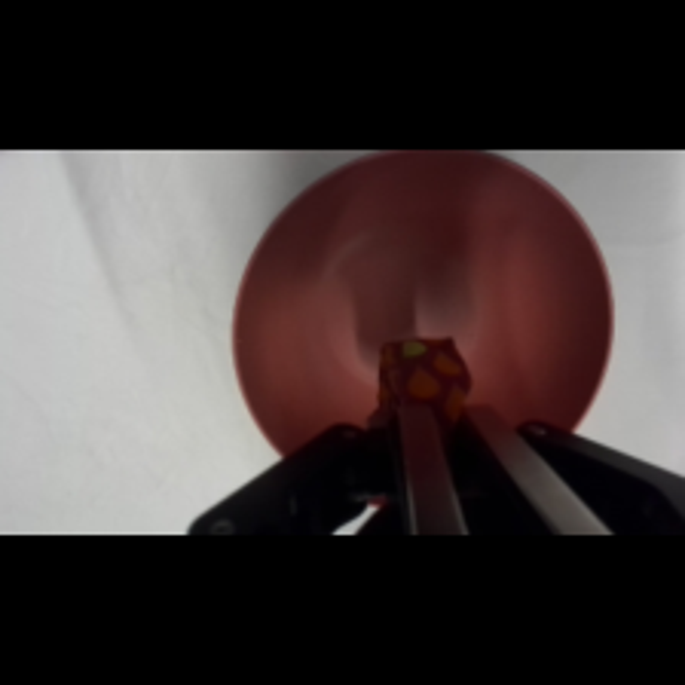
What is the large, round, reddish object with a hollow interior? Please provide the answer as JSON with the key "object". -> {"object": "bowl"}
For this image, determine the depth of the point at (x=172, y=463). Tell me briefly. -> Roughly 259 millimeters from the viewpoint.
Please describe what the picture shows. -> A robotic gripper holds a small patterned item over a reddish bowl resting on a pale, cloth-like surface.
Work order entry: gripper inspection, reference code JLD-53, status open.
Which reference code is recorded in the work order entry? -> JLD-53
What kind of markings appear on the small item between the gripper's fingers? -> Orange and yellow-green rounded patches
